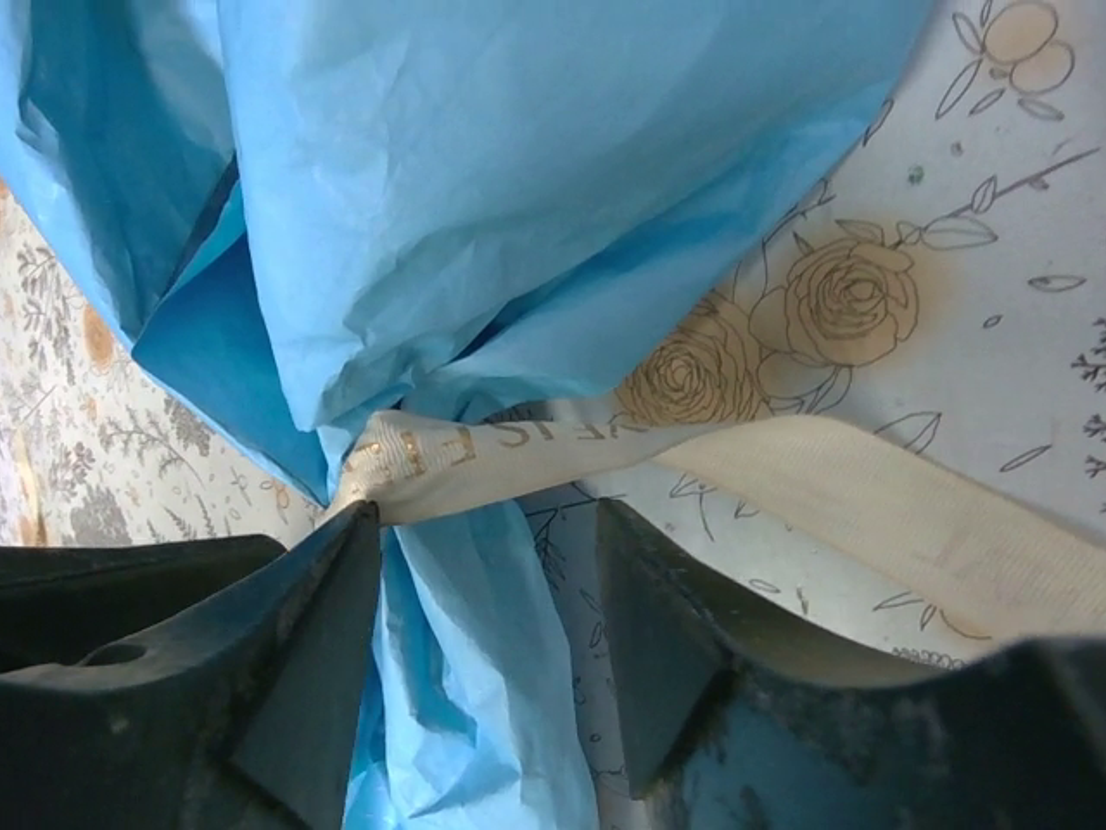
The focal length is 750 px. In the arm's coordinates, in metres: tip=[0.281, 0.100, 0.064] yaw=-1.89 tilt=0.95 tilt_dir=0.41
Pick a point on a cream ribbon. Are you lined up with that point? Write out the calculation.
Cream ribbon: at (1020, 580)
Spot straight below the gripper: (560, 488)
Offset right in the image ≈ 0.082 m
Offset up in the image ≈ -0.010 m
Image right, in the arm's axes = (cos(yaw), sin(yaw)) = (cos(-1.89), sin(-1.89)) = (-0.314, -0.949)
Image up, in the arm's axes = (-sin(yaw), cos(yaw)) = (0.949, -0.314)
Move = offset right × image right + offset up × image up = 0.082 × (-0.314, -0.949) + (-0.010) × (0.949, -0.314) = (-0.035, -0.075) m
Goal = tip + move = (0.281, 0.100) + (-0.035, -0.075) = (0.246, 0.025) m
Distance to move = √((-0.035)² + (-0.075)²) = 0.083 m
Lined up (within 0.02 m)? 0.083 ≥ 0.02, so no
